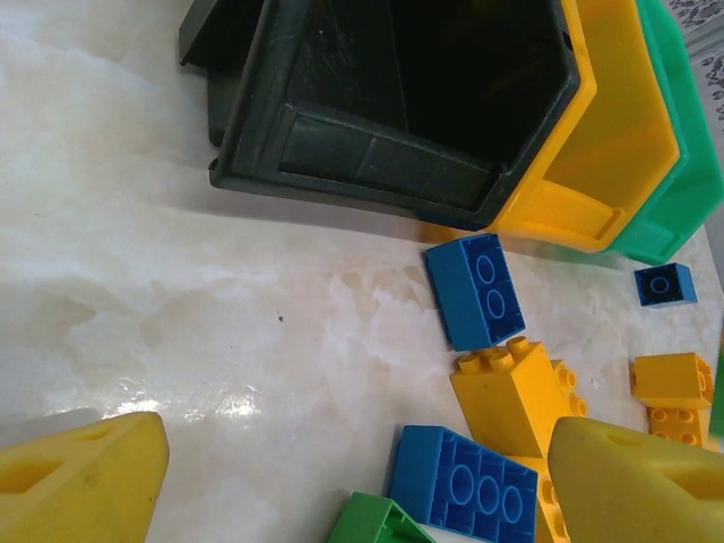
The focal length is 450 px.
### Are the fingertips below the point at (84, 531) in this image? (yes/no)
No

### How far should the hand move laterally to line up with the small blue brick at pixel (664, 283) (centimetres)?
right by 25.6

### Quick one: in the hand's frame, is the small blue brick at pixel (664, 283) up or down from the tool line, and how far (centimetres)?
down by 9.5

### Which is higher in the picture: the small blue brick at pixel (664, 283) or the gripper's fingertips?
The small blue brick at pixel (664, 283)

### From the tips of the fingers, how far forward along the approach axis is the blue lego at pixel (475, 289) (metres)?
0.097

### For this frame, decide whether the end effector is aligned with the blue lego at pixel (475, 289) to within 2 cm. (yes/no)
No

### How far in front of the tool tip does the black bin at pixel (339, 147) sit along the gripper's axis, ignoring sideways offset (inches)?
2.6

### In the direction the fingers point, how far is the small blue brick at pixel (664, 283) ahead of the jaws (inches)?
10.2

